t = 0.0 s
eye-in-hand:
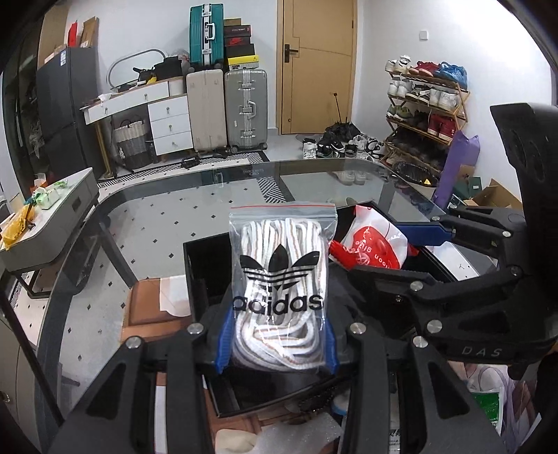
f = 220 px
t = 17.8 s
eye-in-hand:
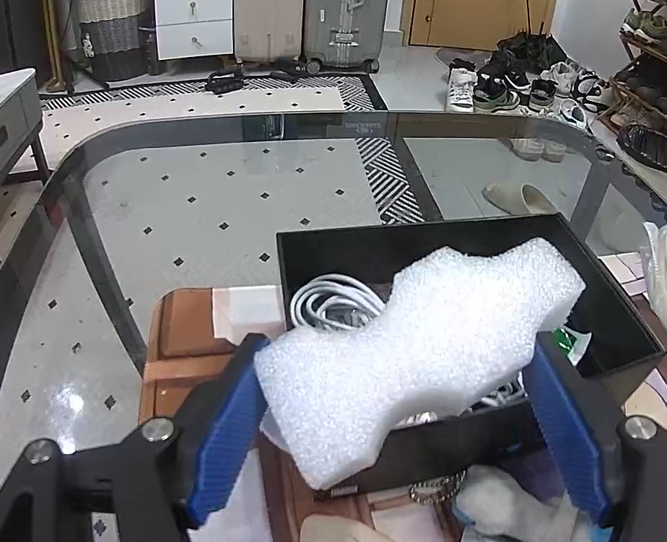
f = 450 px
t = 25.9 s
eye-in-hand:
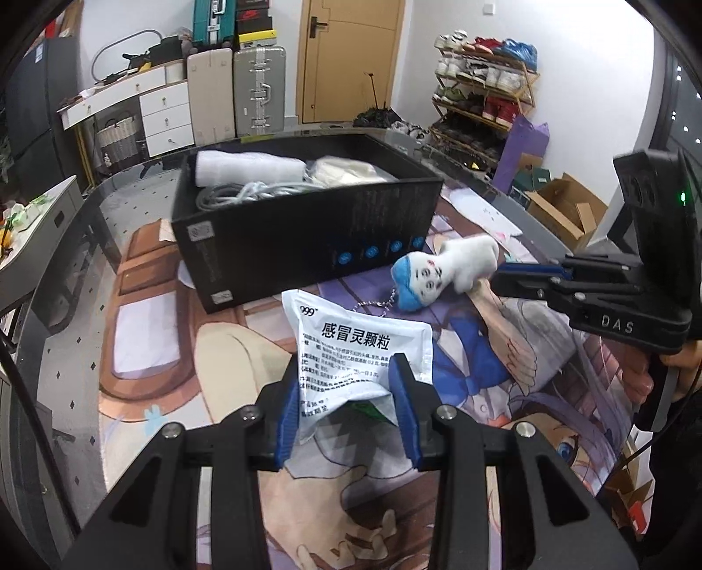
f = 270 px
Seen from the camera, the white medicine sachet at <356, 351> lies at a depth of 5.0 in.
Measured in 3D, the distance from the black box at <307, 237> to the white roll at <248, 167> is 3.5 in.
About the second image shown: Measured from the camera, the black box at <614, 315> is 8.2 in away.
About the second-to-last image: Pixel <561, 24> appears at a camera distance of 82.5 in.
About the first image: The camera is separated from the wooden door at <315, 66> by 70.2 in.
